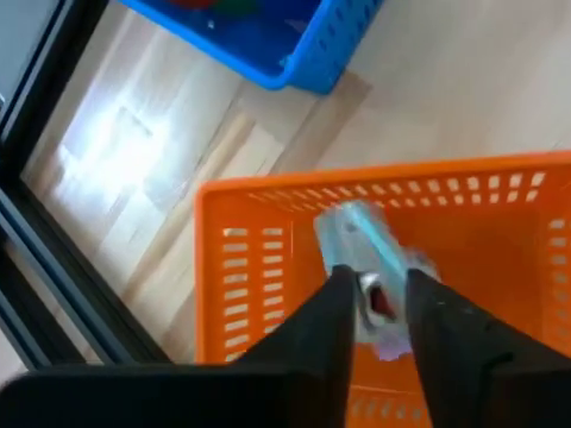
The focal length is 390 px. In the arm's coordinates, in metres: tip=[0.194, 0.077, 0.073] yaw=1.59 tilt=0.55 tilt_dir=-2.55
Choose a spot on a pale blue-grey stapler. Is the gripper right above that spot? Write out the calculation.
Pale blue-grey stapler: pixel (359, 238)
Where the gripper would land: (389, 282)
Offset right in the picture: about -0.012 m
Offset up in the picture: about 0.015 m
Picture right, in the arm's axes = (cos(yaw), sin(yaw)) = (cos(1.59), sin(1.59)) = (-0.019, 1.000)
Picture up, in the arm's axes = (-sin(yaw), cos(yaw)) = (-1.000, -0.019)
Move = offset right * picture right + offset up * picture up = -0.012 * (-0.019, 1.000) + 0.015 * (-1.000, -0.019) = (-0.015, -0.012) m
New position = tip + move = (0.194, 0.077) + (-0.015, -0.012) = (0.179, 0.065) m
Distance to move = sqrt((-0.015)^2 + (-0.012)^2) = 0.019 m
Lined up (within 0.02 m)? 0.019 < 0.02, so yes
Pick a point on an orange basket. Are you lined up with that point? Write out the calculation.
Orange basket: pixel (413, 189)
Where the gripper would land: (389, 282)
Offset right in the picture: about 0.005 m
Offset up in the picture: about 0.034 m
Picture right, in the arm's axes = (cos(yaw), sin(yaw)) = (cos(1.59), sin(1.59)) = (-0.019, 1.000)
Picture up, in the arm's axes = (-sin(yaw), cos(yaw)) = (-1.000, -0.019)
Move = offset right * picture right + offset up * picture up = 0.005 * (-0.019, 1.000) + 0.034 * (-1.000, -0.019) = (-0.034, 0.004) m
New position = tip + move = (0.194, 0.077) + (-0.034, 0.004) = (0.160, 0.081) m
Distance to move = sqrt((-0.034)^2 + 0.004^2) = 0.034 m
Lined up (within 0.02 m)? 0.034 >= 0.02, so no
